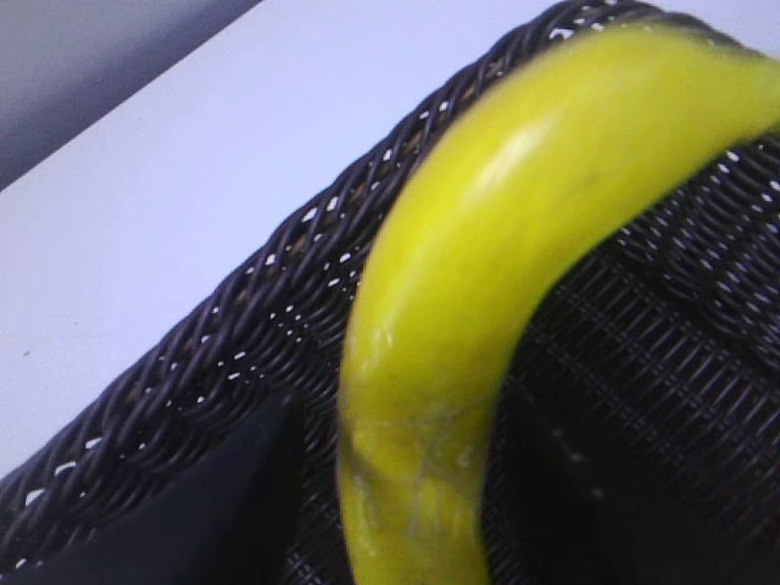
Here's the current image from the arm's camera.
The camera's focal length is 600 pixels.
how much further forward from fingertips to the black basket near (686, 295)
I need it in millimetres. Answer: 109 millimetres
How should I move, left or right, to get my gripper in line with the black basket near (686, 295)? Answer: right
